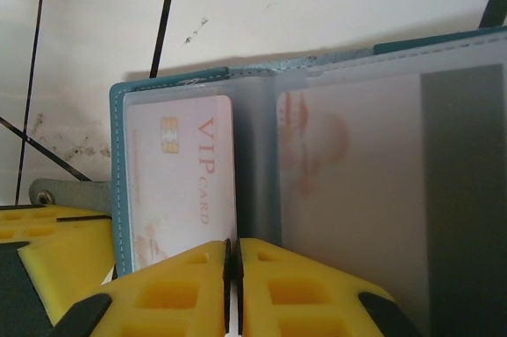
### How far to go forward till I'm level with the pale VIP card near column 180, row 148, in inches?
1.0 inches

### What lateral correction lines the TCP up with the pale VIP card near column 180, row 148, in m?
0.016 meters to the left

